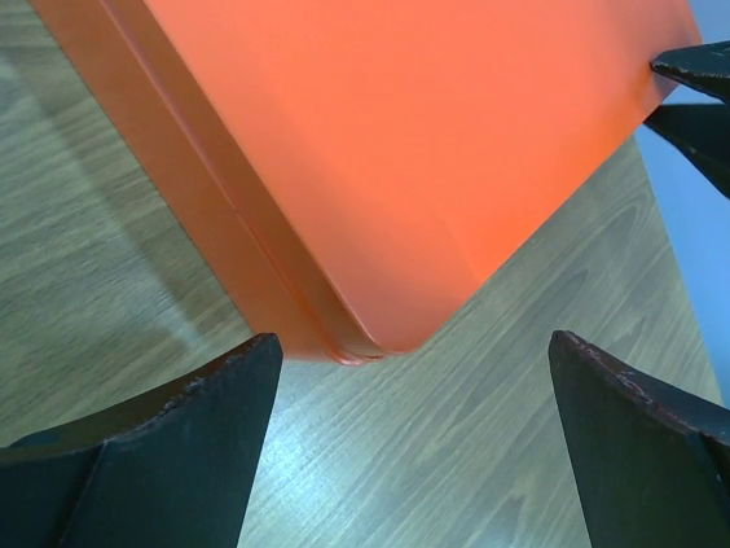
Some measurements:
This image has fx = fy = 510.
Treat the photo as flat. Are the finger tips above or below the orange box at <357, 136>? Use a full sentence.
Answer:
In the photo, the finger tips are below the orange box at <357, 136>.
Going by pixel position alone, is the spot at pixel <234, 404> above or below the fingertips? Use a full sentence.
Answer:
The spot at pixel <234, 404> appears below the fingertips in the photo.
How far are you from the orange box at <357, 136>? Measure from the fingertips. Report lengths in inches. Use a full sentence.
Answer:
From the end effector fingertips to the orange box at <357, 136> it is 2.5 inches.
